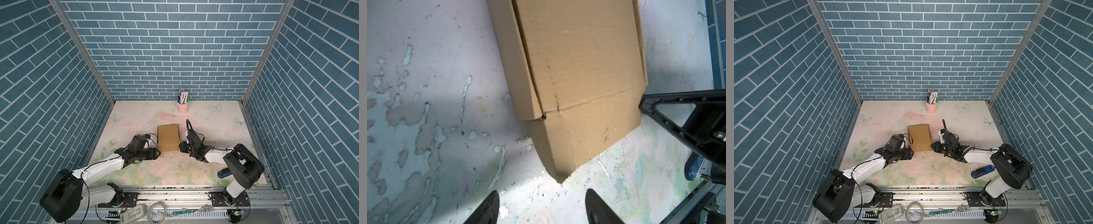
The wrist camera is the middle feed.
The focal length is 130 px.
Work out how much the end effector should move sideways and vertically to point at the paper box at column 578, row 57. Answer in centimeters.
Answer:
right by 3.2 and up by 8.5
Distance from the jaw tips to the paper box at column 578, row 57 along the approach axis (centimeters)? Leave out the unit.
Answer:
5.4
